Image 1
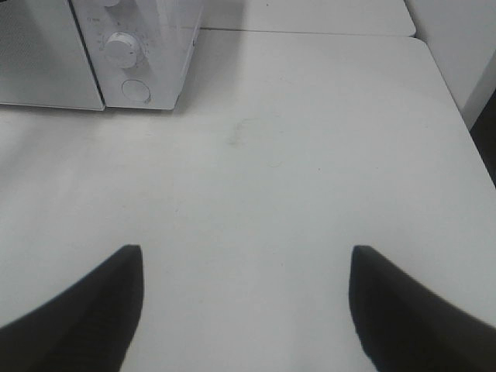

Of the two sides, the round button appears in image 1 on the left.
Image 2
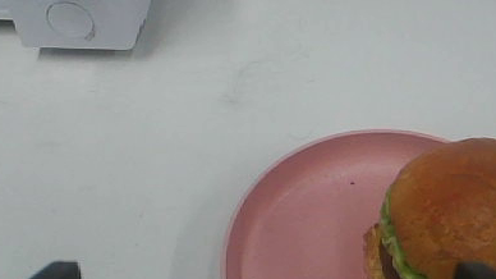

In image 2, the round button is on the left.
